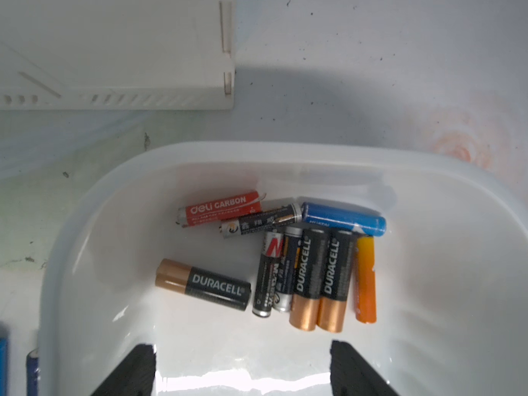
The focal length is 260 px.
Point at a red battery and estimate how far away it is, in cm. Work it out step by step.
Pixel: (235, 206)
Endpoints: (177, 220), (259, 200)
Span in pixels = sqrt((259 - 177)**2 + (220 - 200)**2) = 84 px
Physical span ~ 4.4 cm
Distance = focal length * physical span / span in pixels = 260 * 4.4 / 84 = 13.6 cm
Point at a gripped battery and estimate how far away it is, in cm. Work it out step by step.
Pixel: (283, 216)
Endpoints: (220, 231), (301, 211)
Span in pixels = sqrt((301 - 220)**2 + (231 - 211)**2) = 83 px
Physical span ~ 4.3 cm
Distance = focal length * physical span / span in pixels = 260 * 4.3 / 83 = 13.5 cm
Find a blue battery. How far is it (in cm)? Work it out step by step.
Pixel: (319, 214)
Endpoints: (302, 211), (386, 228)
Span in pixels = sqrt((386 - 302)**2 + (228 - 211)**2) = 86 px
Physical span ~ 4.3 cm
Distance = focal length * physical span / span in pixels = 260 * 4.3 / 86 = 13.0 cm
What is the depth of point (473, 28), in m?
0.14
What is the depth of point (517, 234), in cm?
7.9
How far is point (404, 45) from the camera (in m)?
0.14
